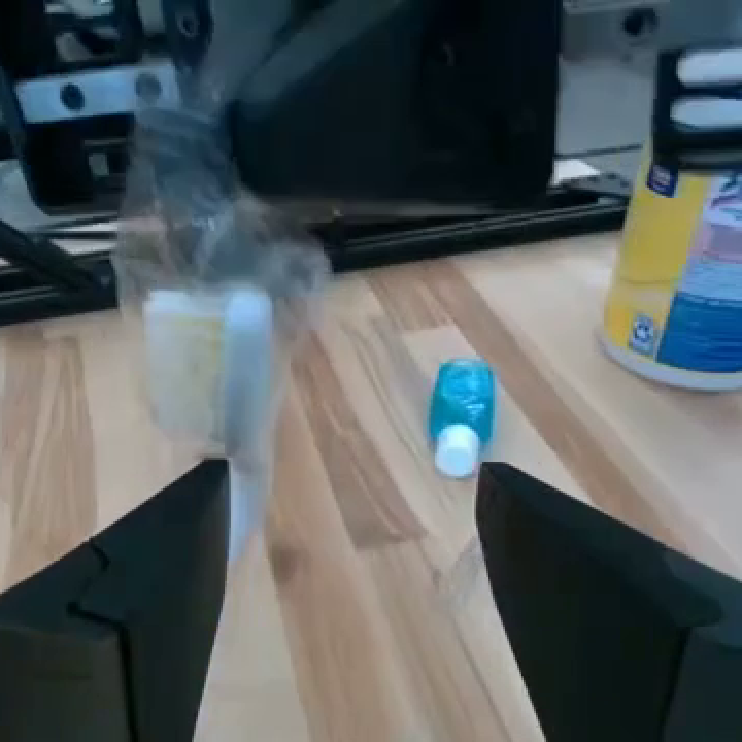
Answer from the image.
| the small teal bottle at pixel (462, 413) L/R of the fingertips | right |
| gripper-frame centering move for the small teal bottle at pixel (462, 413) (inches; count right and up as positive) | (3.5, -4.1) |
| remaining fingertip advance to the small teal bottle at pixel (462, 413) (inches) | 10.5 |
